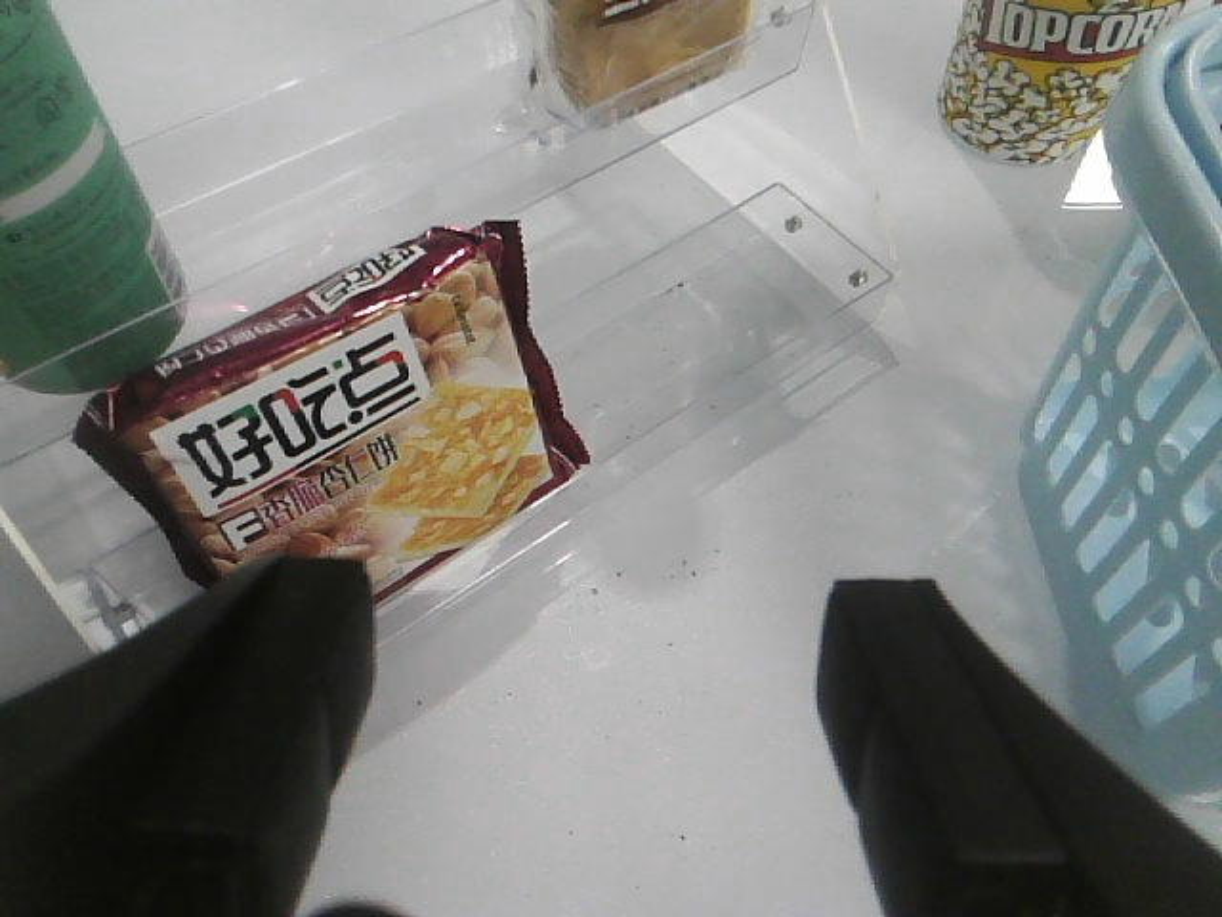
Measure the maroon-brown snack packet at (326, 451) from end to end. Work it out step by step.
Actual size ≈ 13.6 cm
Opposite edges: (164, 531), (538, 347)
Size in pixels = √((538 - 164)² + (531 - 347)²) = 417 px
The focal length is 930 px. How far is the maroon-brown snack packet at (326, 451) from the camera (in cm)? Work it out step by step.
Distance = focal length · actual size / size in pixels = 930 · 13.6 / 417 = 30.3 cm
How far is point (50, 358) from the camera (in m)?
0.280
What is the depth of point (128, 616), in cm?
35.2
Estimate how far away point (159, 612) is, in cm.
35.6
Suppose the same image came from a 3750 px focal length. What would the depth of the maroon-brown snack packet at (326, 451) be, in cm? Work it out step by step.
Distance = focal length · actual size / size in pixels = 3750 · 13.6 / 417 = 122.3 cm
